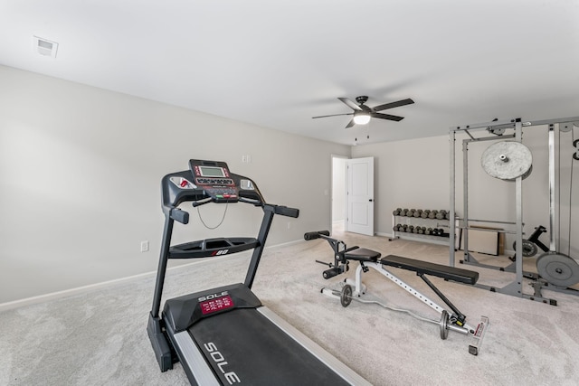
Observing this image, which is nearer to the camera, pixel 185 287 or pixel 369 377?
pixel 369 377

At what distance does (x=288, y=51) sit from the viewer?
207 centimetres

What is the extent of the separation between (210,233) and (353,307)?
2390mm

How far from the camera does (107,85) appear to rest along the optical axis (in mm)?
2795

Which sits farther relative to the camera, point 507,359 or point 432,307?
point 432,307

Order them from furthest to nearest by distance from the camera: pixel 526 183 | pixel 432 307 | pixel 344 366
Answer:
pixel 526 183 > pixel 432 307 > pixel 344 366

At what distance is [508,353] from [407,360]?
784mm

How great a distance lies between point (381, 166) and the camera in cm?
614

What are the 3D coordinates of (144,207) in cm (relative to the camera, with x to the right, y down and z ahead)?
(-192, 19, 322)

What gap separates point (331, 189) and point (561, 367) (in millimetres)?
4547

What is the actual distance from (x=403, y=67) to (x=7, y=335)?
416cm

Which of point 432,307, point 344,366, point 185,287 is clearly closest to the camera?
point 344,366

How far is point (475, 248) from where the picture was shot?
4.51 meters

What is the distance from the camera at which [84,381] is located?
153 cm

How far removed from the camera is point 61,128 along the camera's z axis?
2.65 m

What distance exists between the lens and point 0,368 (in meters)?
1.64

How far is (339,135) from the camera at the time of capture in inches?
206

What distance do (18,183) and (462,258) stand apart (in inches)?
242

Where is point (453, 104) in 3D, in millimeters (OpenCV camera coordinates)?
(2245, -1212, 3320)

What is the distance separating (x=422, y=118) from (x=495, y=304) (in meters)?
2.80

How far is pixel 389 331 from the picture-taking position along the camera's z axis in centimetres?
208

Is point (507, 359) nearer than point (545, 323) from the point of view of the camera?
Yes

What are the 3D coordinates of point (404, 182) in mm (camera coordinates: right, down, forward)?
(2739, -258, 5766)
